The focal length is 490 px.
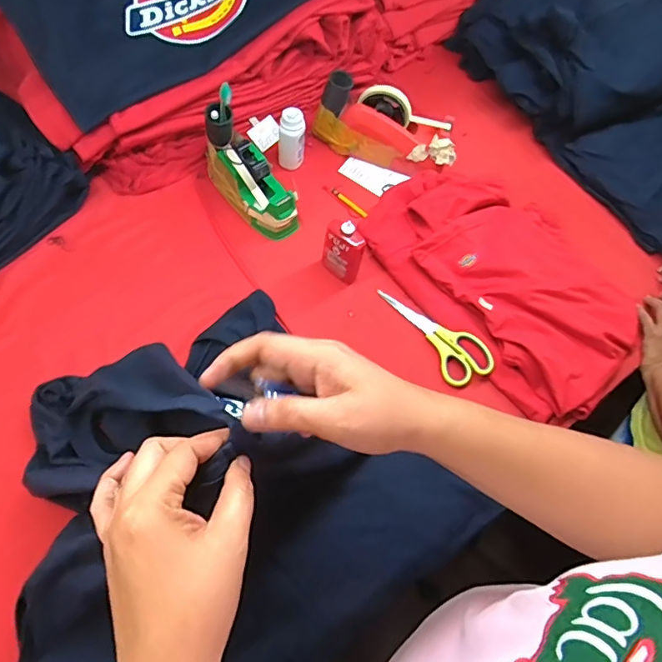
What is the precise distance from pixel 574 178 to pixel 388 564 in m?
0.707

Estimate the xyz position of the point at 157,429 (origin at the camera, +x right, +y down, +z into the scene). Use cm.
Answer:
(-18.0, 10.1, 52.4)

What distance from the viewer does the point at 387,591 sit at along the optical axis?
0.577 m

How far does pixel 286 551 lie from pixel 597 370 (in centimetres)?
47.0

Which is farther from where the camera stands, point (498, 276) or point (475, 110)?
point (475, 110)

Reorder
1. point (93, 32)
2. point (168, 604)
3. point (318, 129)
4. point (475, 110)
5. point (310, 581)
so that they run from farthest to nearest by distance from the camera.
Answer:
point (475, 110), point (318, 129), point (93, 32), point (310, 581), point (168, 604)

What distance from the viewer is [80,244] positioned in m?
0.702

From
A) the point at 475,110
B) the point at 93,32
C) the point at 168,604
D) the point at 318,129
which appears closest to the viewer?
the point at 168,604

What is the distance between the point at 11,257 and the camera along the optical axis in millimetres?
696

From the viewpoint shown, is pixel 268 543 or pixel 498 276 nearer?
pixel 268 543

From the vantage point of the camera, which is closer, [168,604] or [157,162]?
[168,604]

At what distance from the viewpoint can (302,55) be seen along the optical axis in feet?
2.582

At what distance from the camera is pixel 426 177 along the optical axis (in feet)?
2.490

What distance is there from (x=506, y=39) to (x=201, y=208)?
651 mm

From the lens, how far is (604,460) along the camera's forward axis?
14.12 inches

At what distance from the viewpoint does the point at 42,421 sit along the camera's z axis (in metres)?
0.554

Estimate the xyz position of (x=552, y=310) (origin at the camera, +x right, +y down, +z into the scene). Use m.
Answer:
(0.317, -0.032, 0.708)

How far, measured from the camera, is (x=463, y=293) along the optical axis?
0.709 metres

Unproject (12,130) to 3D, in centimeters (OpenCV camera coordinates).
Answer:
(-43.2, -27.4, 65.0)

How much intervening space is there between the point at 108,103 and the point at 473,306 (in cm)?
57.3

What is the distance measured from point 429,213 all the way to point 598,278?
27.8cm

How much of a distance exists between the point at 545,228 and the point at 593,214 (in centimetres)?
11.3

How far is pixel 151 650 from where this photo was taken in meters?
0.265
